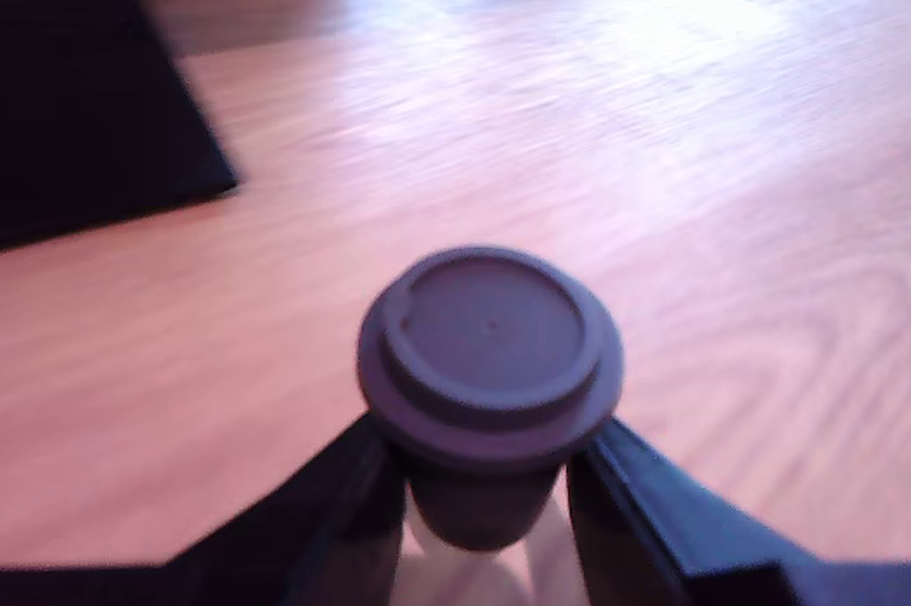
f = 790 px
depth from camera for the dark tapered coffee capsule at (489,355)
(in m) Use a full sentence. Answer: The z-distance from the camera to the dark tapered coffee capsule at (489,355) is 0.101 metres.
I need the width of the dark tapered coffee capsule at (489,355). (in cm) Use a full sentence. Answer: The span of the dark tapered coffee capsule at (489,355) from edge to edge is 3.2 centimetres.
